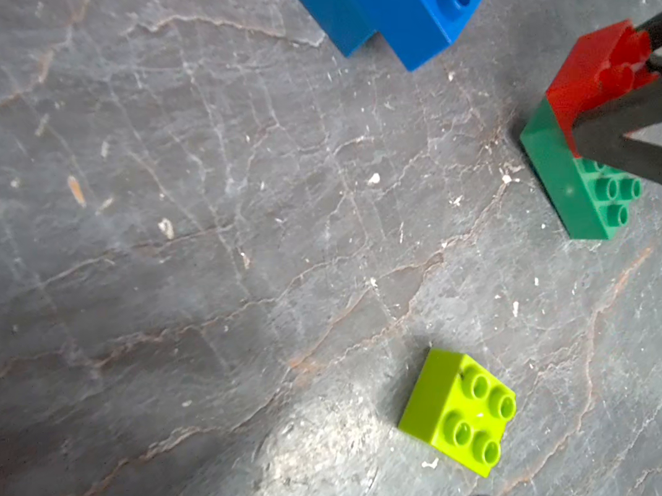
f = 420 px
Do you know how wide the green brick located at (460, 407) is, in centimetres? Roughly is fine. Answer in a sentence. The physical width of the green brick located at (460, 407) comes out to 4 cm.
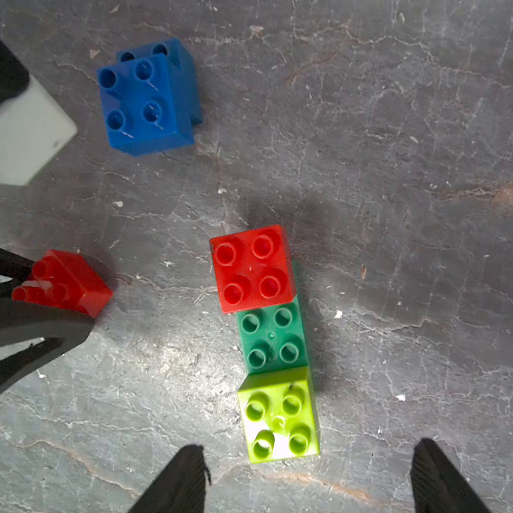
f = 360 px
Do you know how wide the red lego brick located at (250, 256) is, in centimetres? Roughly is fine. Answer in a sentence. The physical width of the red lego brick located at (250, 256) comes out to 3 cm.
